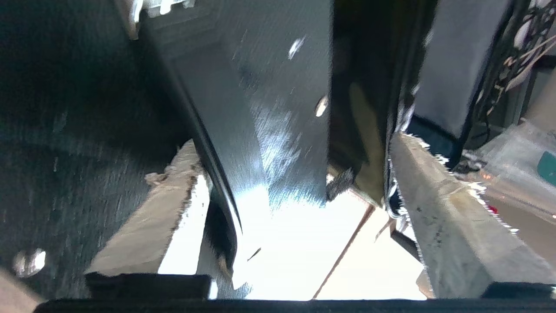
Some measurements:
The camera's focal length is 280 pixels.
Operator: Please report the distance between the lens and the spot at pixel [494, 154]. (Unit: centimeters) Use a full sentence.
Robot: The spot at pixel [494, 154] is at a depth of 60cm.
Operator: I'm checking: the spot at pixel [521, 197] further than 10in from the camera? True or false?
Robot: true
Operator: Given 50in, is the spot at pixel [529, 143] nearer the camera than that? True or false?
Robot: true
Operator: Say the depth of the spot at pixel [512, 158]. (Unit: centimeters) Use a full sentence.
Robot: Measured from the camera, the spot at pixel [512, 158] is 59cm away.
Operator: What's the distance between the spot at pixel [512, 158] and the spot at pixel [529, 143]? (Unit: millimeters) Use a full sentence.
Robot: The vector from the spot at pixel [512, 158] to the spot at pixel [529, 143] has a length of 55mm.
